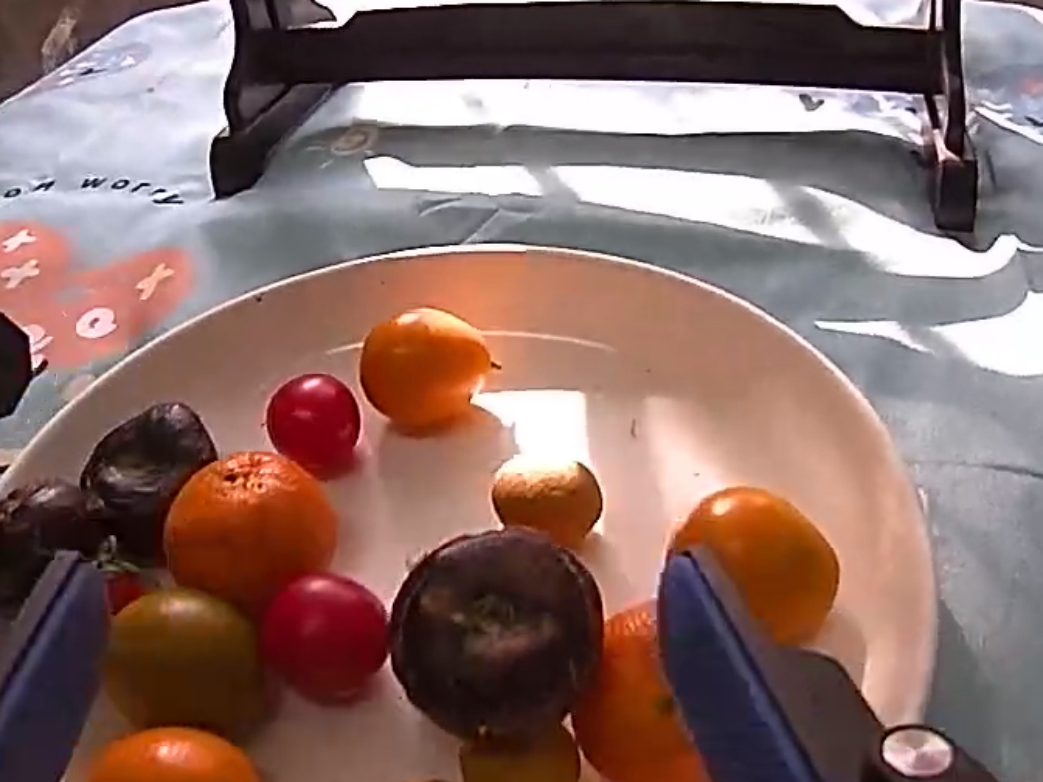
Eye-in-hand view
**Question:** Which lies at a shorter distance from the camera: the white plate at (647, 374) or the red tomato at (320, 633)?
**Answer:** the red tomato

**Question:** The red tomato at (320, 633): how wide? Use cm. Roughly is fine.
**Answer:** approx. 3 centimeters

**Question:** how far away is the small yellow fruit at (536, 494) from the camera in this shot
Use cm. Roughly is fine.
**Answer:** approx. 24 centimeters

